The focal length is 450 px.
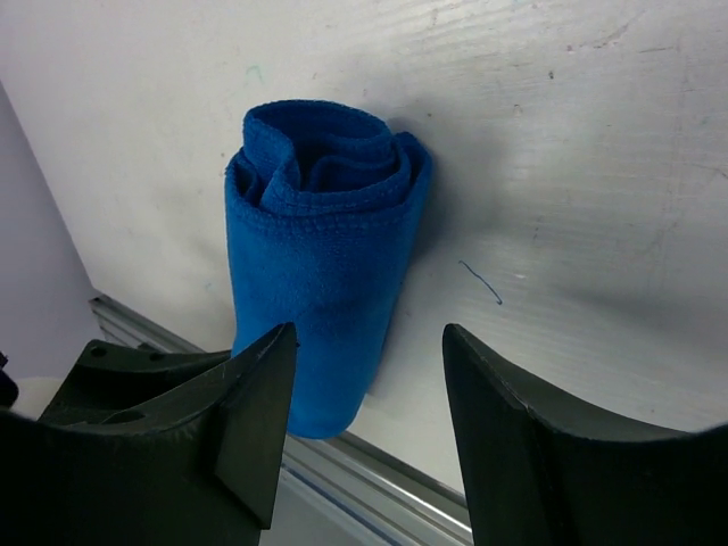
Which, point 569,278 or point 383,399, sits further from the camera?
point 383,399

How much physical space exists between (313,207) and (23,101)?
1.892ft

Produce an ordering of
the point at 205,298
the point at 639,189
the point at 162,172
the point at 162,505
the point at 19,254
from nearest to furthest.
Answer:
the point at 162,505, the point at 639,189, the point at 162,172, the point at 205,298, the point at 19,254

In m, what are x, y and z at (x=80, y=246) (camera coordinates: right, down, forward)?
(-0.406, -0.047, 0.614)

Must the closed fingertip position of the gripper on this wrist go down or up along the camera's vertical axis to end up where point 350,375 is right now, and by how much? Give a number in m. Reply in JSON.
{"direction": "down", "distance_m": 0.025}

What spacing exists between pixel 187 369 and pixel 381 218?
171 mm

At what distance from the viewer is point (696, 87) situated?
0.11m

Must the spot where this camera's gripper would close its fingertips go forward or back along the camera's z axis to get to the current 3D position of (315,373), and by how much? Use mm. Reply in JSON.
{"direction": "forward", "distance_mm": 41}

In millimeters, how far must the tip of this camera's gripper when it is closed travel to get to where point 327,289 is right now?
22

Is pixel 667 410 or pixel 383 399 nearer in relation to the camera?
pixel 667 410

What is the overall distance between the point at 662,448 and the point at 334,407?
0.18 meters

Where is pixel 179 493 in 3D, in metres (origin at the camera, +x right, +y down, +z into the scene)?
(-0.027, 0.030, 0.062)

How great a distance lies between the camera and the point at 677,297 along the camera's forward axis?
0.13m

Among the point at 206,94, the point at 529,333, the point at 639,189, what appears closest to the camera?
the point at 639,189

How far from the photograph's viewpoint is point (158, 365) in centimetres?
25.9

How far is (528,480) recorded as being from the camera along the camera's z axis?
0.07 m

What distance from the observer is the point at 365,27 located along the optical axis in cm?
16.7

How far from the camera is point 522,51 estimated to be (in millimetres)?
134

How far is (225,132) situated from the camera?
0.849ft

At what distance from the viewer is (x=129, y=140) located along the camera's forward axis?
357 millimetres

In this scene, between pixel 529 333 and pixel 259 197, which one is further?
pixel 529 333

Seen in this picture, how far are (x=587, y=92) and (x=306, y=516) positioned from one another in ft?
1.34

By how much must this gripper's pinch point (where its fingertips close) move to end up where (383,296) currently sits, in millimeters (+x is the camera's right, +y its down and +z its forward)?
(6, -12, 22)

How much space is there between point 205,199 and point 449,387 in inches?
9.21

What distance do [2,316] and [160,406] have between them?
717 millimetres

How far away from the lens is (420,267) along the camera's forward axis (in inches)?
7.82

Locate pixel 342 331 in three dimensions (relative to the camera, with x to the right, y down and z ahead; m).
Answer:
(-0.012, 0.020, 0.174)
